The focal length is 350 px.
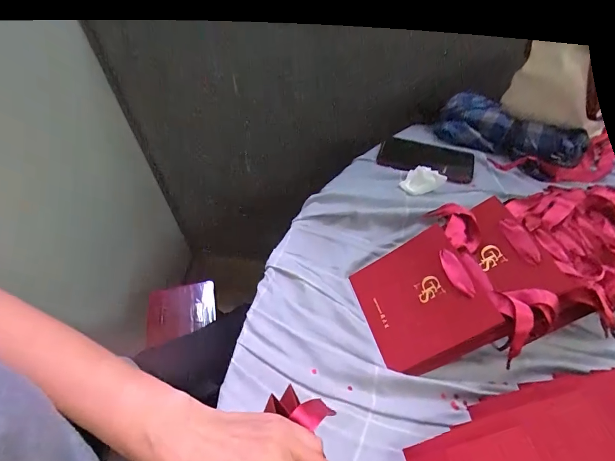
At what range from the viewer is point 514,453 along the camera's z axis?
321 millimetres

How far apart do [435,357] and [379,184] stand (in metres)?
0.30

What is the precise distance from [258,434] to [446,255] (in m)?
0.30

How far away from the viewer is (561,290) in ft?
1.29

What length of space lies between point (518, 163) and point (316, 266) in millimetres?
408

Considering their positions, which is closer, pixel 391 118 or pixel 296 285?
pixel 296 285

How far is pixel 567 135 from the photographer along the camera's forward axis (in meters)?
0.58

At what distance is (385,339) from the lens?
1.413ft

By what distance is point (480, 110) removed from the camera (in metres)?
0.63

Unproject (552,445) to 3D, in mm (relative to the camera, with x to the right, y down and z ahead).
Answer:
(222, 195, 319)

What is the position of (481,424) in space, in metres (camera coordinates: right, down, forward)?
(0.172, 0.192, 0.347)

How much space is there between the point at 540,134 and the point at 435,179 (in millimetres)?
203

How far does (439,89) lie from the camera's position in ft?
2.09

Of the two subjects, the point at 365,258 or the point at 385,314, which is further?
the point at 365,258

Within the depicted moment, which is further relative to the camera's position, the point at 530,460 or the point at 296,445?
the point at 530,460

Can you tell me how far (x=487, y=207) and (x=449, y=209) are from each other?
0.04m

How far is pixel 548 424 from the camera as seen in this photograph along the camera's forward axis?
0.33m

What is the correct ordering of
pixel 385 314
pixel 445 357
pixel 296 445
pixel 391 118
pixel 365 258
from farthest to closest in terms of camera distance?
pixel 391 118 > pixel 365 258 > pixel 385 314 > pixel 445 357 > pixel 296 445

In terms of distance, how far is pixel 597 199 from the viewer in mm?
484

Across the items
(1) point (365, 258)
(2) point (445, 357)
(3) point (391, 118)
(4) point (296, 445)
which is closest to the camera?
(4) point (296, 445)

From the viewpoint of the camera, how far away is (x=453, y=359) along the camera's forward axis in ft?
1.33

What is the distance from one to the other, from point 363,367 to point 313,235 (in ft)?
0.67

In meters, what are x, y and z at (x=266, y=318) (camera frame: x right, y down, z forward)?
(-0.053, 0.113, 0.455)
